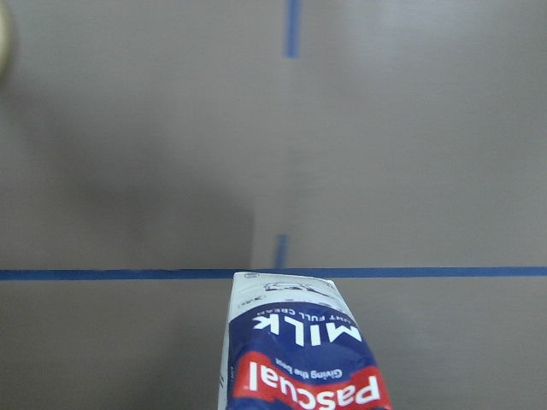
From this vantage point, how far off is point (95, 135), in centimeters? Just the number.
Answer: 35.7
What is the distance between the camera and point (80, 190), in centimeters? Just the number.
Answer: 35.8
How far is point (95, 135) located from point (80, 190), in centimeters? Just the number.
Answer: 5.2
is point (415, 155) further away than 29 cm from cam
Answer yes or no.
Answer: Yes
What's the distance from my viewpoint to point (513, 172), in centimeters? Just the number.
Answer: 39.3
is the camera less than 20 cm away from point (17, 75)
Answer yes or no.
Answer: No
